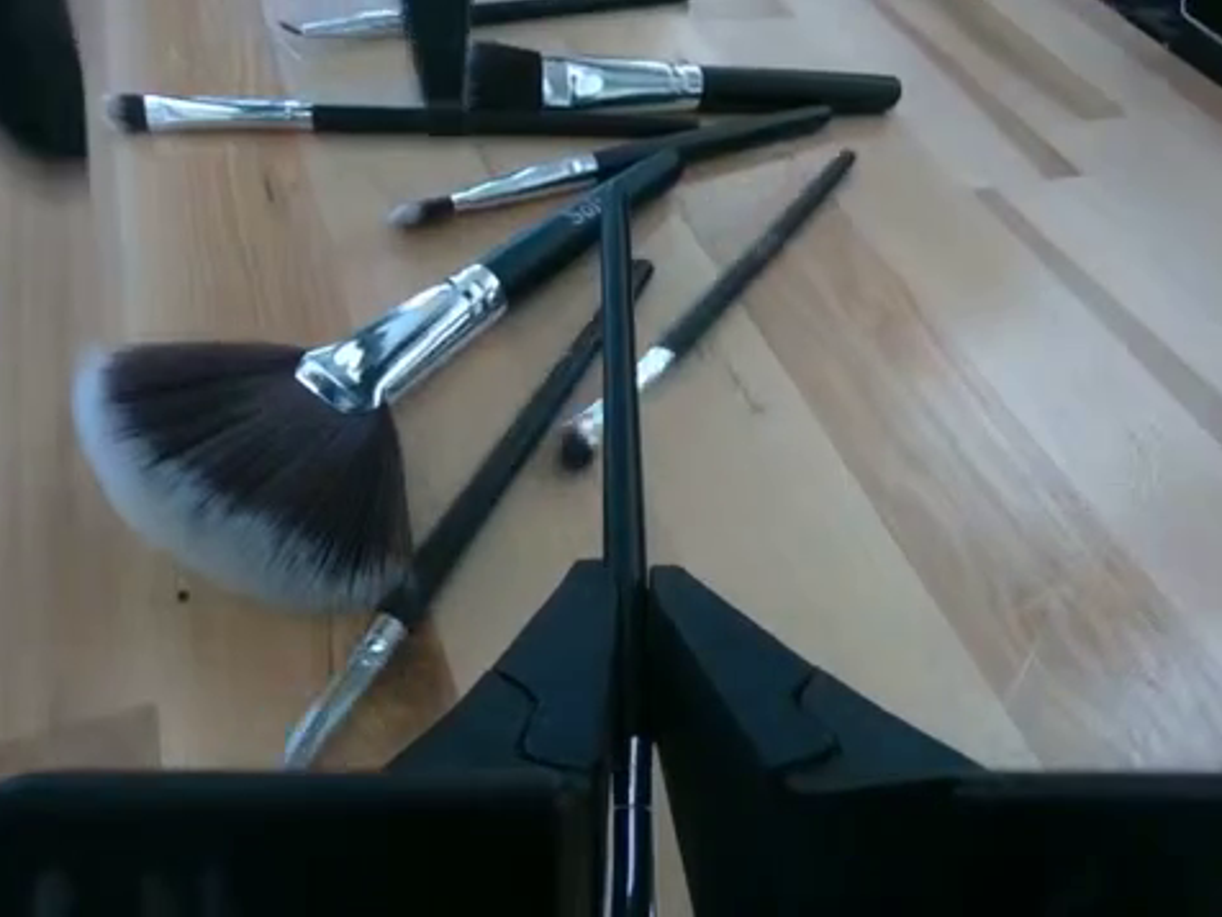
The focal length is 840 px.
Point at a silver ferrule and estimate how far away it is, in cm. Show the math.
Location: (360, 373)
Endpoints: (390, 314), (422, 375)
Size in pixels = √((422 − 390)² + (375 − 314)²) = 69 px
Real size ≈ 1.4 cm
Depth = focal length × real size ÷ size in pixels = 840 × 1.4 ÷ 69 = 17.0 cm
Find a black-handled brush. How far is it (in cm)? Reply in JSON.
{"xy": [725, 137], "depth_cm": 22.9}
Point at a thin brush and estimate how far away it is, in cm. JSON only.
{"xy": [584, 430], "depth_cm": 16.4}
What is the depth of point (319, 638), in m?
0.14
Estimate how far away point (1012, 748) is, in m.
0.14
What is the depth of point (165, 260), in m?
0.18
